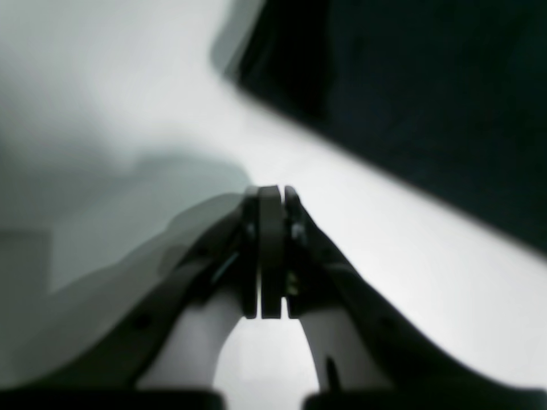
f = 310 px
The surface at (276, 245) lies at roughly 9.4 cm from the camera.
The surface at (385, 164) lies at roughly 15.0 cm from the camera.
The surface at (419, 92) lies at roughly 15.1 cm from the camera.
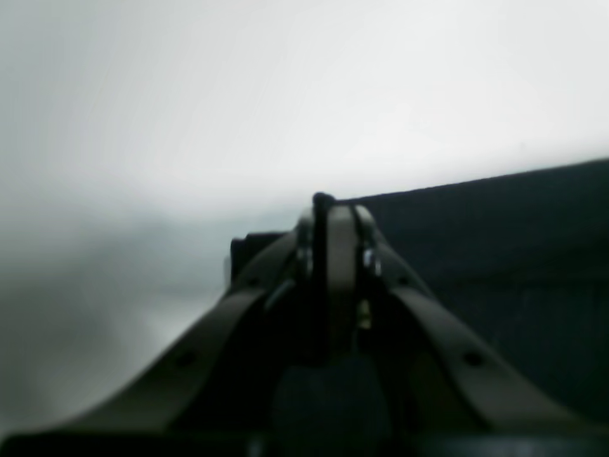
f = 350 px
The surface at (146, 101) lies at roughly 24.1 cm from the camera.
The surface at (359, 193) lies at roughly 22.8 cm from the camera.
The surface at (206, 172) lies at roughly 23.2 cm from the camera.
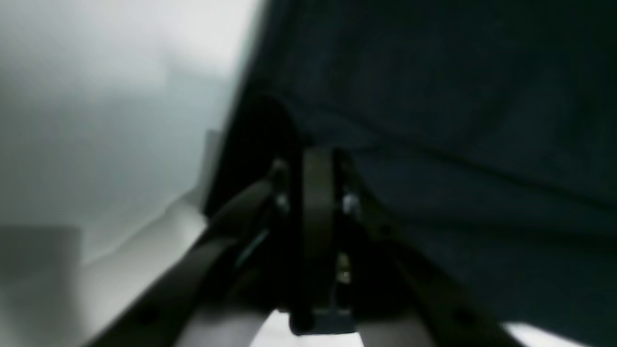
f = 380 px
The surface at (546, 261) lies at roughly 18.1 cm from the camera.
The surface at (182, 289) lies at roughly 6.7 cm from the camera.
The surface at (504, 113) lies at roughly 18.3 cm from the camera.
